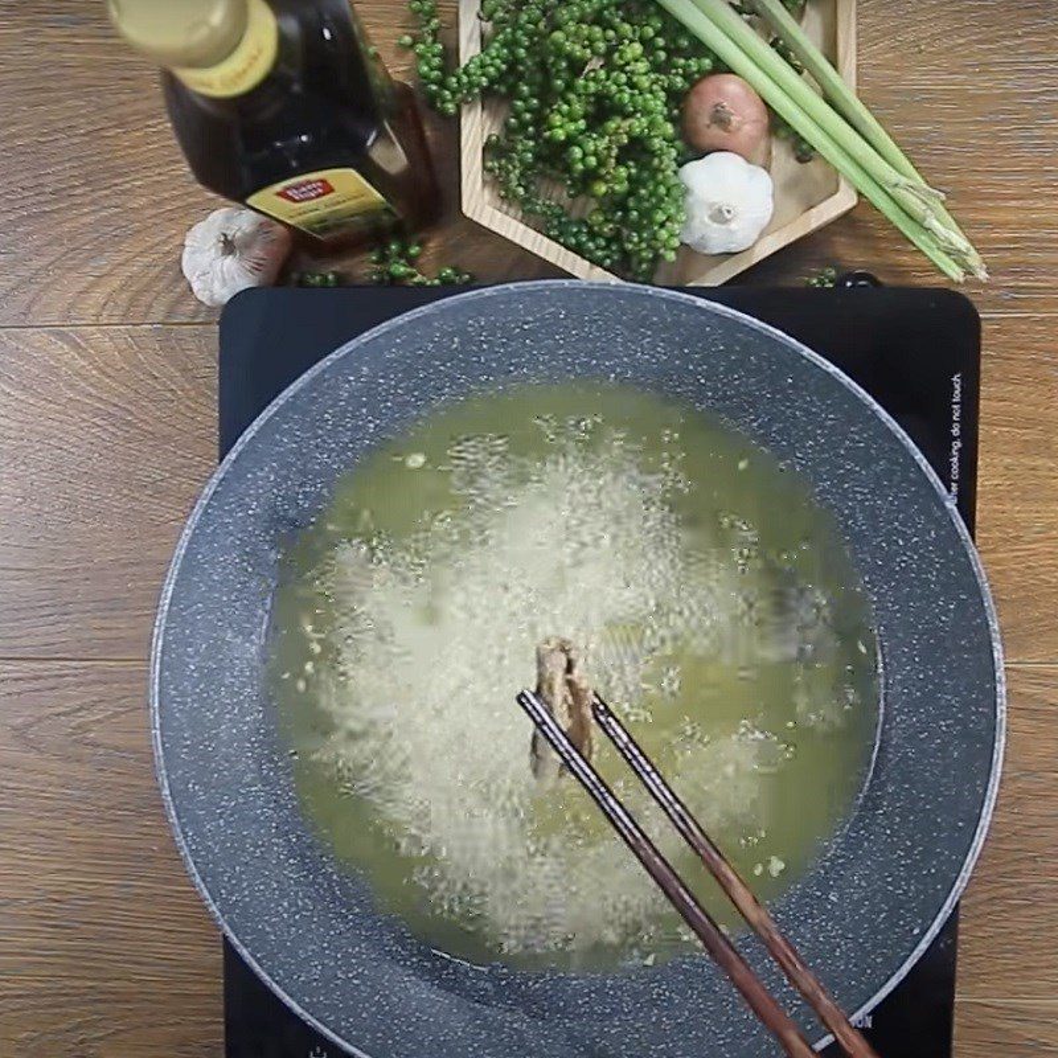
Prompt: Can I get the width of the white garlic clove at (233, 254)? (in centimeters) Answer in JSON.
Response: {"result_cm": 4.6}

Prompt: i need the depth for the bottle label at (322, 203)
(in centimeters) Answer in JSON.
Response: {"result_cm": 74.9}

